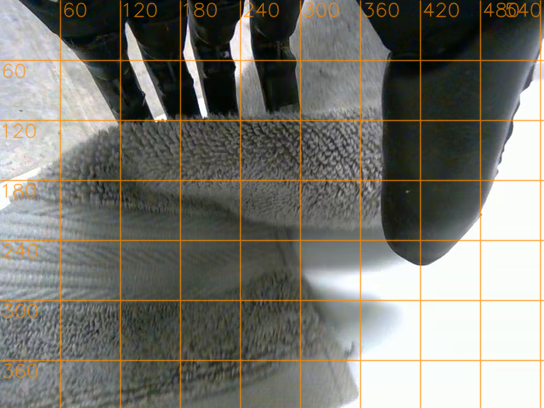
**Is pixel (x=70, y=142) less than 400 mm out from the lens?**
No.

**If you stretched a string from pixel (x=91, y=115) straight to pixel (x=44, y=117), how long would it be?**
Roughly 70 mm.

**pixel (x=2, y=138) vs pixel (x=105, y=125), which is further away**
Pixel (x=105, y=125).

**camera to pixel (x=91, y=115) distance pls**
Roughly 579 mm.

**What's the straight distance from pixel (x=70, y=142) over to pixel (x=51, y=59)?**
Roughly 131 mm.

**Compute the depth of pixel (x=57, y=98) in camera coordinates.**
Roughly 541 mm.

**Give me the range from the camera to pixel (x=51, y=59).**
Roughly 525 mm.

